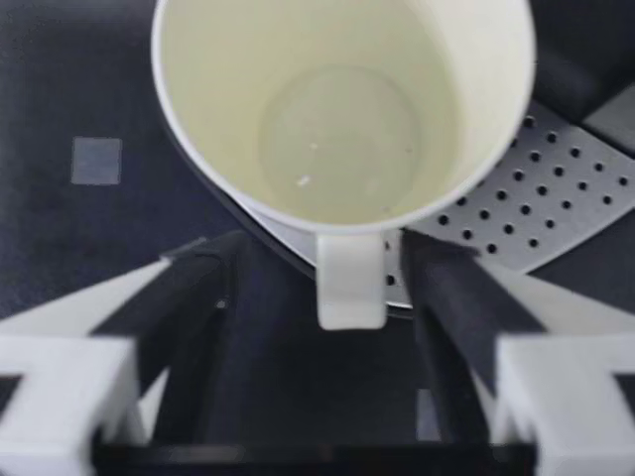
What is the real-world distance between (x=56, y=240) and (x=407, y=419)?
6.05 inches

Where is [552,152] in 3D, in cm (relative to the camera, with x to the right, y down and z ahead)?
(8.0, -3.2, 21.4)

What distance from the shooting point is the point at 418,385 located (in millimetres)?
242

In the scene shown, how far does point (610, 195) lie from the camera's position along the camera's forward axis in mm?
212

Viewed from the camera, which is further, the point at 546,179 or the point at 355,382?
the point at 355,382

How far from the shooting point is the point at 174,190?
0.251 meters

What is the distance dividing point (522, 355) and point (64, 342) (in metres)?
0.048

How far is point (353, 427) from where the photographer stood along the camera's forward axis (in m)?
0.241

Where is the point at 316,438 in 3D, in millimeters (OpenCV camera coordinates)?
(1, 73, 241)

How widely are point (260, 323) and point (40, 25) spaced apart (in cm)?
15.1

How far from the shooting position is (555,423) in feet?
0.186

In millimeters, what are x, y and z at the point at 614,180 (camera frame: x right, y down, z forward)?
(101, -22, 212)

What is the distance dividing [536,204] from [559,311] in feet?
0.478

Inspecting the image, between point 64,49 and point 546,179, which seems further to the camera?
point 64,49

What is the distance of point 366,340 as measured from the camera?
0.802ft

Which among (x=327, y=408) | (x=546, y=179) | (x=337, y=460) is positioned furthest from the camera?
(x=327, y=408)

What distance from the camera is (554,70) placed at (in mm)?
203

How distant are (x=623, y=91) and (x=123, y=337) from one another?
178mm

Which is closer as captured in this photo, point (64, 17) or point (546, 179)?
point (546, 179)

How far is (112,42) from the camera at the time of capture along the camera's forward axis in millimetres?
256

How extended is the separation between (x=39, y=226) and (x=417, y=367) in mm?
158

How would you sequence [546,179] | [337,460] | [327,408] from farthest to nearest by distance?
[327,408] → [546,179] → [337,460]

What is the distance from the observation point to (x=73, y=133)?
0.253 meters
